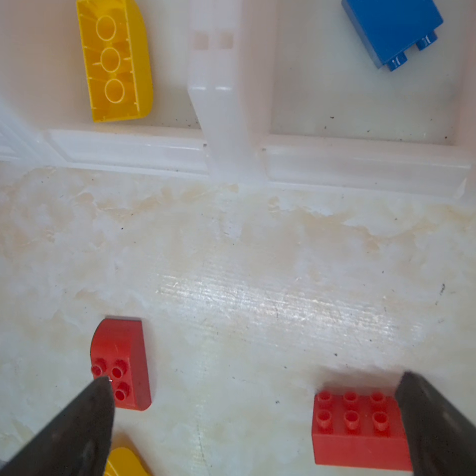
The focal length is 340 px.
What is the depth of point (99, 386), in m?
0.089
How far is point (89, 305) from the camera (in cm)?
25.6
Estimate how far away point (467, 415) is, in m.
0.204
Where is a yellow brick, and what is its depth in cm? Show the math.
Position in the image: (114, 56)
Endpoints: (84, 61), (148, 51)
Size in pixels = √((148 − 84)² + (61 − 51)²) = 65 px
Real size ≈ 3.7 cm
Depth = focal length × real size ÷ size in pixels = 340 × 3.7 ÷ 65 = 19.4 cm
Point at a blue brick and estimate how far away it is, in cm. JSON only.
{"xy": [392, 8], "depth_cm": 16.2}
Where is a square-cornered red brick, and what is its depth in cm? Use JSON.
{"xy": [357, 427], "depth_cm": 19.5}
